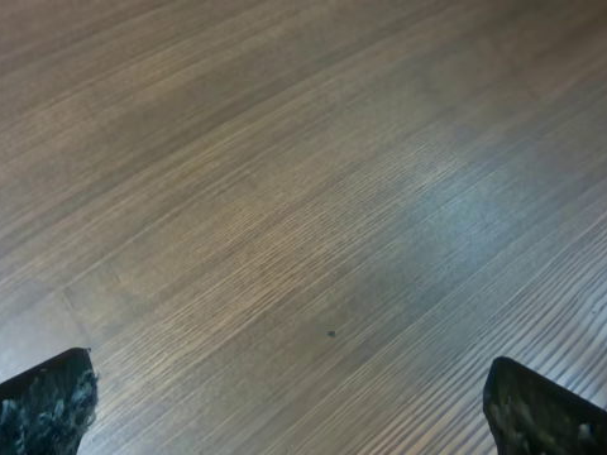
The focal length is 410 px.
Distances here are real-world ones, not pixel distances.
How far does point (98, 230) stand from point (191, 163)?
0.091 meters

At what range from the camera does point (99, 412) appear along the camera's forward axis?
28.1 centimetres

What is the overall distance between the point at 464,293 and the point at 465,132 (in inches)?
6.29

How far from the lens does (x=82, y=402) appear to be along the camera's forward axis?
0.293 feet

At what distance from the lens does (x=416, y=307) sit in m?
0.344

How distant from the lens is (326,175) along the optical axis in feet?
1.193

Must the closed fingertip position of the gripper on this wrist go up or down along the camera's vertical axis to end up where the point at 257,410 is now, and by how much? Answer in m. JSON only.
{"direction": "down", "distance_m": 0.101}

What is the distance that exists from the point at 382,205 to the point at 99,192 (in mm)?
237

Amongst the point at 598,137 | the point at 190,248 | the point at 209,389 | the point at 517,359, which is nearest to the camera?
the point at 209,389

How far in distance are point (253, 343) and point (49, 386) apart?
243 millimetres

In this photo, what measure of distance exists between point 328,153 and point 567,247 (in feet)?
0.794

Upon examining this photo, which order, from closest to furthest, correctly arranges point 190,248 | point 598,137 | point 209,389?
point 209,389 < point 190,248 < point 598,137

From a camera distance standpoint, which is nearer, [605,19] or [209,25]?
[209,25]

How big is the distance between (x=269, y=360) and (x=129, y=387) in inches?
4.02

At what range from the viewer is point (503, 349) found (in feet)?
1.140

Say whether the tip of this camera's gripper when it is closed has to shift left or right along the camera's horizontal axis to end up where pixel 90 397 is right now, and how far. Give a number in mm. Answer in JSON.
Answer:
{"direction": "left", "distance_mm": 47}

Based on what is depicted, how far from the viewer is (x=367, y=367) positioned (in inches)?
12.73

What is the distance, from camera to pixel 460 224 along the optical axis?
374mm

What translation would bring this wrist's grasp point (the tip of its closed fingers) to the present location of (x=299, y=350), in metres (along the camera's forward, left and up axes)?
(0.222, 0.001, -0.061)

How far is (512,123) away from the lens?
41.7cm

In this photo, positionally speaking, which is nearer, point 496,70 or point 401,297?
point 401,297

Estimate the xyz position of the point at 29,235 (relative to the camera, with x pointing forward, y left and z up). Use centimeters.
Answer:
(30.6, 20.8, -0.6)

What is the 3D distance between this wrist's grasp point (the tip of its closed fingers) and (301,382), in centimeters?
23.2

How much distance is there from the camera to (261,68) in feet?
1.256

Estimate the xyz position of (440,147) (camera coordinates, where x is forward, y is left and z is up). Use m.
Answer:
(0.393, -0.131, 0.077)

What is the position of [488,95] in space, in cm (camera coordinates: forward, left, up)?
(42.2, -19.0, 13.6)

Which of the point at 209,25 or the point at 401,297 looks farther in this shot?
the point at 209,25
